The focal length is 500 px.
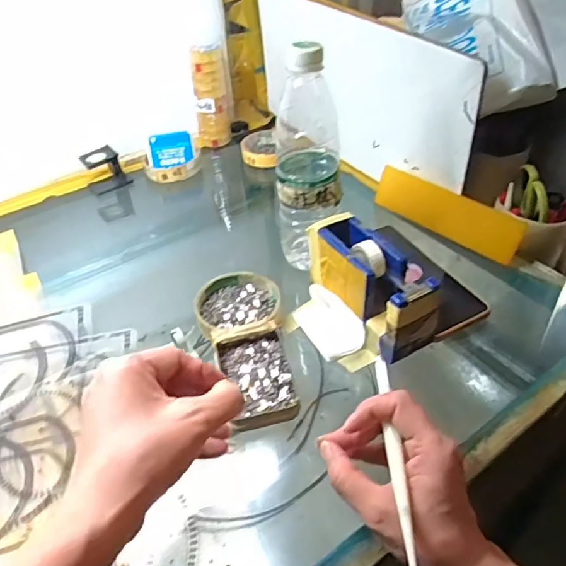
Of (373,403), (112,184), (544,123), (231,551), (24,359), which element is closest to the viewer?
(373,403)

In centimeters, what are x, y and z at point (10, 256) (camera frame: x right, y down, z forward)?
(-31.2, -3.0, 57.7)

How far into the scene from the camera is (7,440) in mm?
399

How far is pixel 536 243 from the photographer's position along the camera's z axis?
21.16 inches

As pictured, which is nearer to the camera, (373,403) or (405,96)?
(373,403)

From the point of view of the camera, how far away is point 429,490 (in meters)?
0.301

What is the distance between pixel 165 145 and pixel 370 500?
571 millimetres

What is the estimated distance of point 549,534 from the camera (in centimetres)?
106.3

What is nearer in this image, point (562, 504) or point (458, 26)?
point (458, 26)

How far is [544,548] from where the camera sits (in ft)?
3.509

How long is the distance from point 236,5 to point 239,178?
0.272 metres

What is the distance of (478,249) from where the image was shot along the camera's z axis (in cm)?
56.0

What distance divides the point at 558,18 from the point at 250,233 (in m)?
0.588

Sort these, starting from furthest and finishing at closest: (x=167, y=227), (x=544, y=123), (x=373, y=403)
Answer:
(x=167, y=227) → (x=544, y=123) → (x=373, y=403)

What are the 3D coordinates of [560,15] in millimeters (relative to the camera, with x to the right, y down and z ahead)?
(280, -270, 490)

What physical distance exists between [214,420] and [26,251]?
26.14 inches

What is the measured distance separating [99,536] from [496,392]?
0.523 meters

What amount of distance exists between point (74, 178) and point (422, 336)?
21.28 inches

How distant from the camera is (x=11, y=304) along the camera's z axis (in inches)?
20.50

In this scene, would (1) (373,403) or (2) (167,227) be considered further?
(2) (167,227)

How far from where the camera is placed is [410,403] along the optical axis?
319 millimetres

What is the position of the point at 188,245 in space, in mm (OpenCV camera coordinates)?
(-169, -68, 900)

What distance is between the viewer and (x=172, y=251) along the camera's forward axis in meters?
0.891
